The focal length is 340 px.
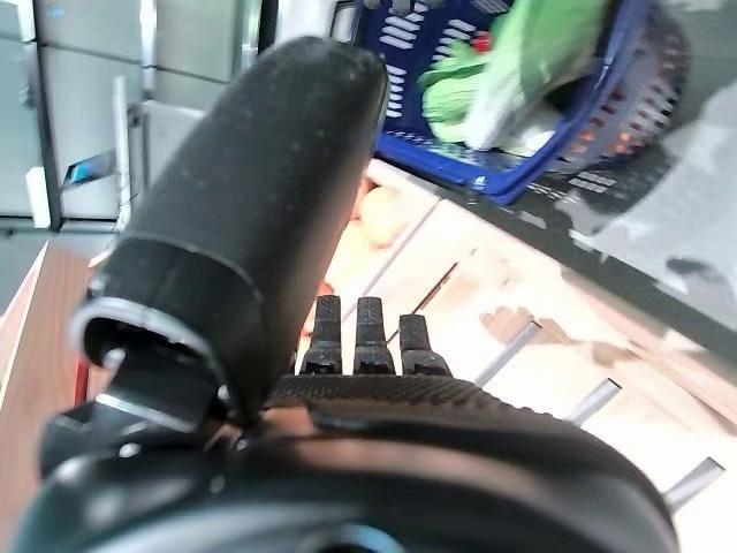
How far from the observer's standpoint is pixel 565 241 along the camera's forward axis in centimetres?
64.4

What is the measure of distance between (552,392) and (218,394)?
1.022 feet

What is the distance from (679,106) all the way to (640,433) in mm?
540

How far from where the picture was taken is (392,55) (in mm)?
632

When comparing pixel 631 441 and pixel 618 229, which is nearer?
pixel 631 441

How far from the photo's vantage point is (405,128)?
0.692m

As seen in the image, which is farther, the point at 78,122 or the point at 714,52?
the point at 78,122

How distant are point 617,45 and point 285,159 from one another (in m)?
0.397

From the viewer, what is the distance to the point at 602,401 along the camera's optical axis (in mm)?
256

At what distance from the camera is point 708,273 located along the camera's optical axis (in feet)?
1.573

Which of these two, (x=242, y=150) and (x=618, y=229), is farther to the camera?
(x=618, y=229)

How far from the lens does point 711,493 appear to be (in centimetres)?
21.3

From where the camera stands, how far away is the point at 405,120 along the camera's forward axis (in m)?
0.687

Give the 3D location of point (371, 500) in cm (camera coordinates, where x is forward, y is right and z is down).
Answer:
(4.6, 0.4, 3.0)

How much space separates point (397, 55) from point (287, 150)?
695 millimetres

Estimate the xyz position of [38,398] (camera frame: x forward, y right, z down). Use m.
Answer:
(0.326, -0.283, 0.113)

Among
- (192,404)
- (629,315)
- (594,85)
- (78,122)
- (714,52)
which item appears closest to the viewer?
(192,404)

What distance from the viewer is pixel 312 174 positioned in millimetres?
66

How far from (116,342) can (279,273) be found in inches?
1.05

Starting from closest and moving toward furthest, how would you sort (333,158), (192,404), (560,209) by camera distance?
(192,404) < (333,158) < (560,209)

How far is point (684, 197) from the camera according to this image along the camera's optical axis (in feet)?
1.647

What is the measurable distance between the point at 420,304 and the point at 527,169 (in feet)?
0.636

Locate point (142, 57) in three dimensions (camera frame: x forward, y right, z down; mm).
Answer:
(1575, -897, -1005)
